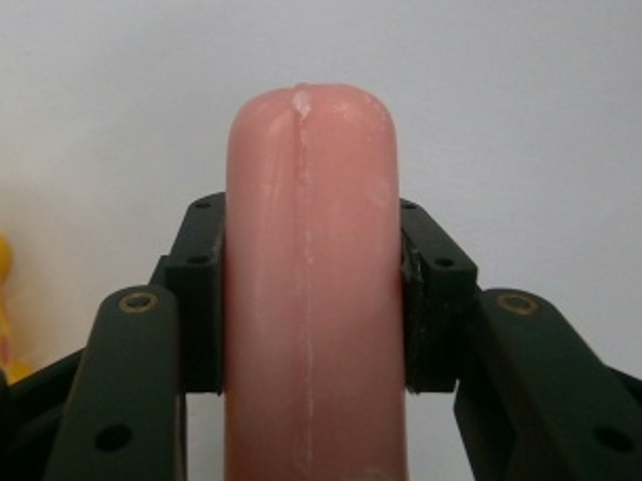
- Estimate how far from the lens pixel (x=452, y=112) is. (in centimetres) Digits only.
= 22.6
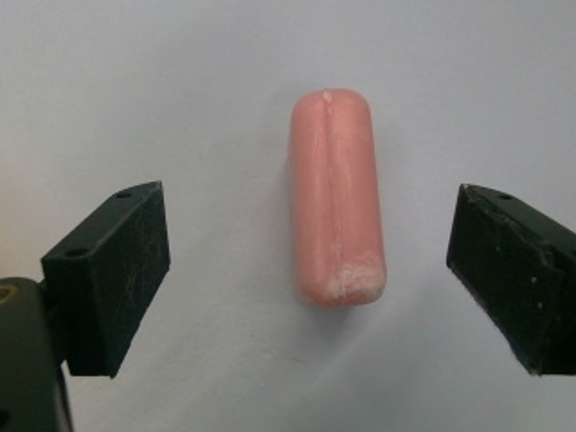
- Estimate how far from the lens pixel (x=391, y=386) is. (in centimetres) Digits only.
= 16.7
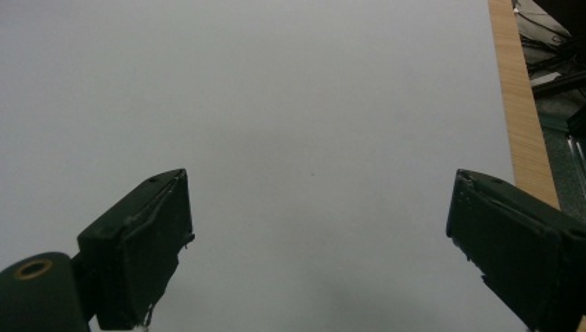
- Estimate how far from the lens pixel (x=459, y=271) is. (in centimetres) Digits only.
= 15.1
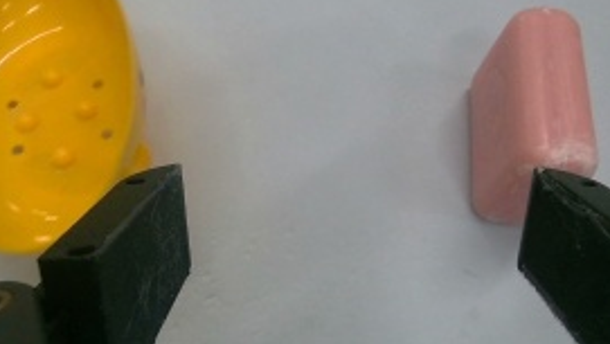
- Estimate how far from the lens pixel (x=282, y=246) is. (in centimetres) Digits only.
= 19.7
